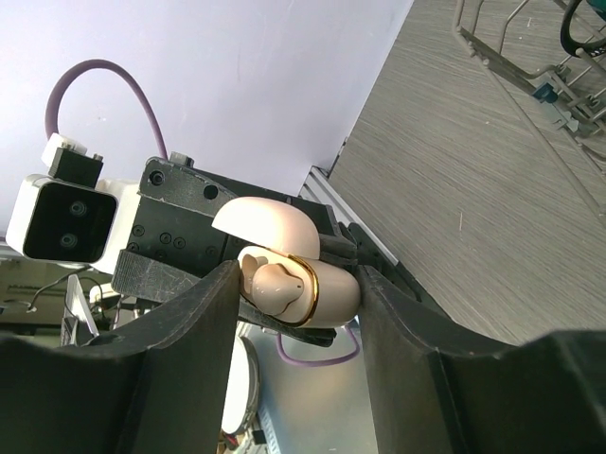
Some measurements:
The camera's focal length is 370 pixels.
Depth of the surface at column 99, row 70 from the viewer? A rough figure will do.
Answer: 23 in.
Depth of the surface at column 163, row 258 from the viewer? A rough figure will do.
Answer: 8 in.
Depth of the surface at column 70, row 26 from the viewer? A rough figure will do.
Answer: 21 in.
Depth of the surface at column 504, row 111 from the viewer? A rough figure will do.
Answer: 17 in.
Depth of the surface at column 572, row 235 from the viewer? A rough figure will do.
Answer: 14 in.
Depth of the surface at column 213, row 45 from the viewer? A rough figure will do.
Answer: 24 in.
